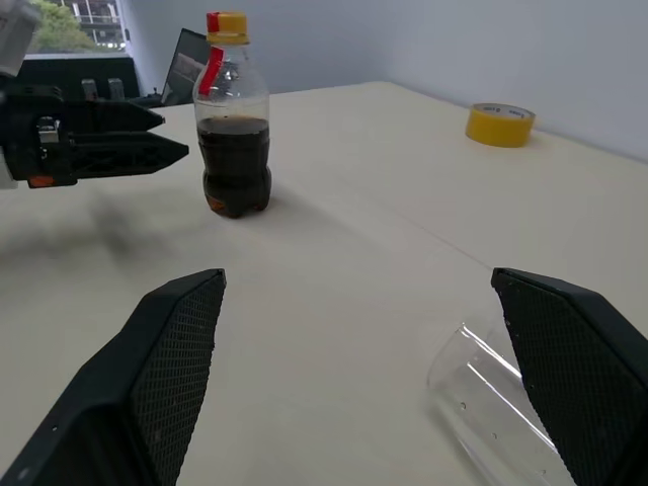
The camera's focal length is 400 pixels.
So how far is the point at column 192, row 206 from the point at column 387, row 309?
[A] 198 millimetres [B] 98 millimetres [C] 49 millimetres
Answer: [A] 198 millimetres
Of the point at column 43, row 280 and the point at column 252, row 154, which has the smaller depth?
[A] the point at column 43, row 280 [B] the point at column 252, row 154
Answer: [A] the point at column 43, row 280
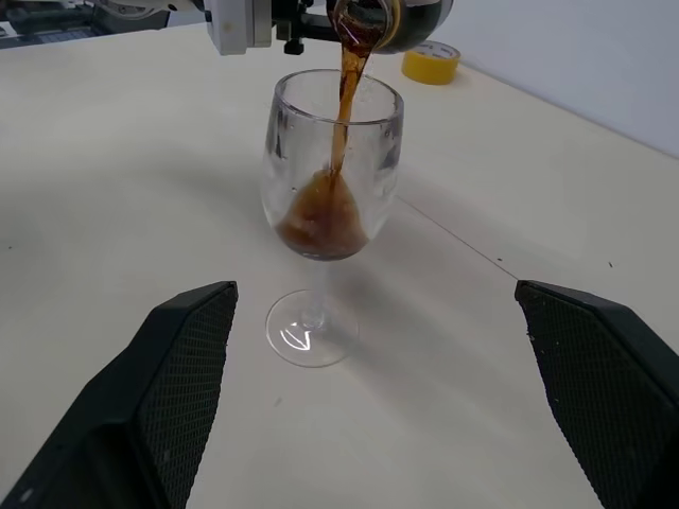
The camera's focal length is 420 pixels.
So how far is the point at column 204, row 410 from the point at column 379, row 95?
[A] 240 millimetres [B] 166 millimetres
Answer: [B] 166 millimetres
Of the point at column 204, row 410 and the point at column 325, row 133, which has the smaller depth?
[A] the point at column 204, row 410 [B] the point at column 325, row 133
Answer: [A] the point at column 204, row 410
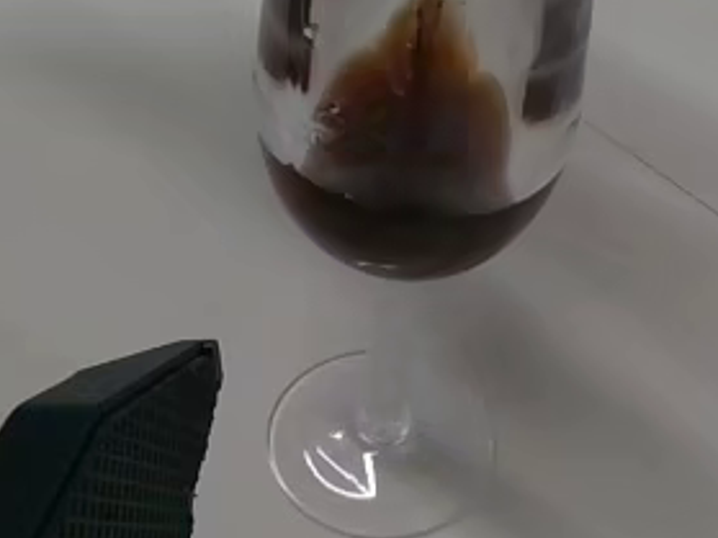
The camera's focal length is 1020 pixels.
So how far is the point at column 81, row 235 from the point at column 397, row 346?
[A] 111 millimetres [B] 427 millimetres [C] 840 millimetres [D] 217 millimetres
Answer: [A] 111 millimetres
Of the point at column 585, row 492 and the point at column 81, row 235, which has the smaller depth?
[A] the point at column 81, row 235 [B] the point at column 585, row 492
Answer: [B] the point at column 585, row 492
